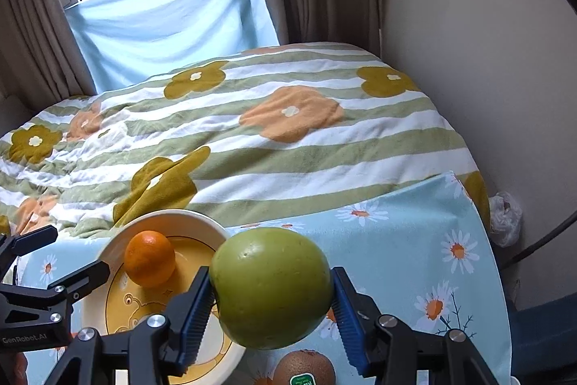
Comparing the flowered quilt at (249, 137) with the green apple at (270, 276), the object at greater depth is the flowered quilt.
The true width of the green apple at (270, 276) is 49mm.
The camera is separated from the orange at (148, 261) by 210mm.
